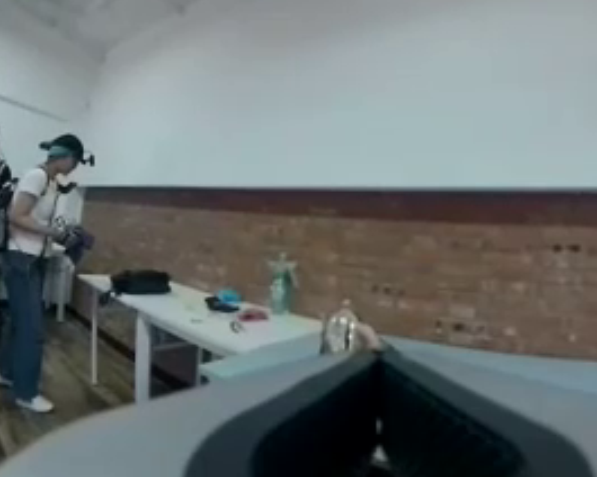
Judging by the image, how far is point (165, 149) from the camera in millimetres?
2338

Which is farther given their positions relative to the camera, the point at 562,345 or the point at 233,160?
the point at 233,160

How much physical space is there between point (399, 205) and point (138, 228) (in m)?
2.105

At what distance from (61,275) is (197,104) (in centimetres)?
241.1

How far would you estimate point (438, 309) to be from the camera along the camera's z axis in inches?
52.48

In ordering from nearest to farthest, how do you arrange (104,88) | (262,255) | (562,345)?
1. (562,345)
2. (262,255)
3. (104,88)

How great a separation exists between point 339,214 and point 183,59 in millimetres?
1796

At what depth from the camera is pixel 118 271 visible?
2833 mm

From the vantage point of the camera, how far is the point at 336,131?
1535 millimetres

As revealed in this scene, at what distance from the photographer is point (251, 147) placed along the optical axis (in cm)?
184.4

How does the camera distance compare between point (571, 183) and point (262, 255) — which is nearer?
point (571, 183)

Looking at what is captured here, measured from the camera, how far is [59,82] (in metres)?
3.075

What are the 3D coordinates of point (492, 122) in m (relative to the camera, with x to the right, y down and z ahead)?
(0.738, -0.443, 1.121)

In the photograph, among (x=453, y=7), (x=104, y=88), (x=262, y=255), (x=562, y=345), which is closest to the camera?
(x=562, y=345)

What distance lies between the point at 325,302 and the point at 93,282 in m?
1.359

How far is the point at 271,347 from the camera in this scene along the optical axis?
1184 millimetres

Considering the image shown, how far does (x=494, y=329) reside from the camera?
119.2 centimetres

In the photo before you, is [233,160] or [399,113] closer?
[399,113]

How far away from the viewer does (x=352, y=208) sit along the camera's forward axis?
1.600 m

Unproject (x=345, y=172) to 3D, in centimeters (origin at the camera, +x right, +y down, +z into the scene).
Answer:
(20.7, -29.6, 148.9)

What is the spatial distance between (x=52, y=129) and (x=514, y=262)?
13.332ft

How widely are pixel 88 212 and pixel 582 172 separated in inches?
154.17

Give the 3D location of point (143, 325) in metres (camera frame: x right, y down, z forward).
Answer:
(-0.745, 0.418, 1.614)
